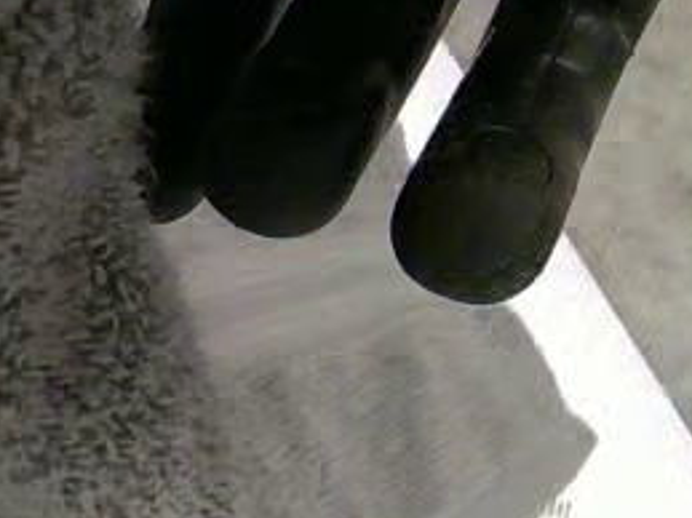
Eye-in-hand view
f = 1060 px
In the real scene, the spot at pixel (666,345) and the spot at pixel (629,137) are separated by 114 mm, point to point.
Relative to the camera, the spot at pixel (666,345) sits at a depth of 601 mm.
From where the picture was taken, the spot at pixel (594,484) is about 423 mm away.
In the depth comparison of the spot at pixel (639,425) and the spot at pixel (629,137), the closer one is the spot at pixel (639,425).
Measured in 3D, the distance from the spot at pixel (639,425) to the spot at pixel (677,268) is 112 mm.
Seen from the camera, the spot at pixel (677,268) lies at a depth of 599 mm.
